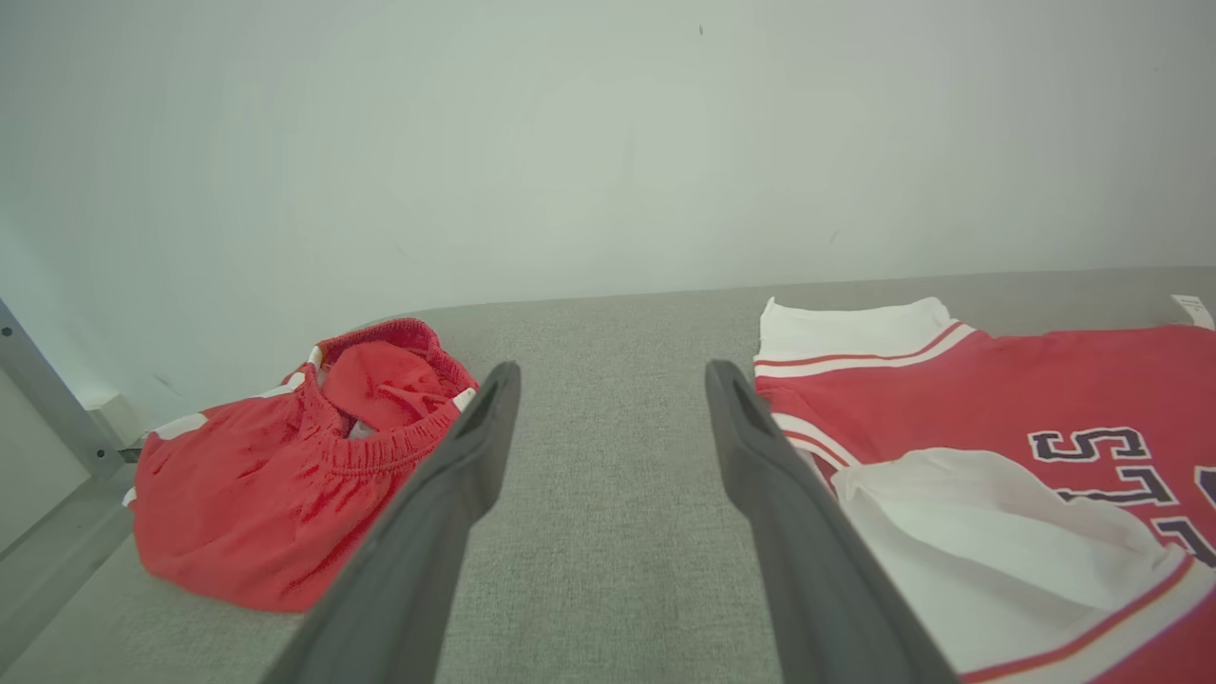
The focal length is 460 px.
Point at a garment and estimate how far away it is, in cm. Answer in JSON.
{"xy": [268, 490], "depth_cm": 24.7}
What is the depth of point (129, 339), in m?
0.69
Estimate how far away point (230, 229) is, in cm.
60.9
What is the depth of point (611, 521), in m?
0.23
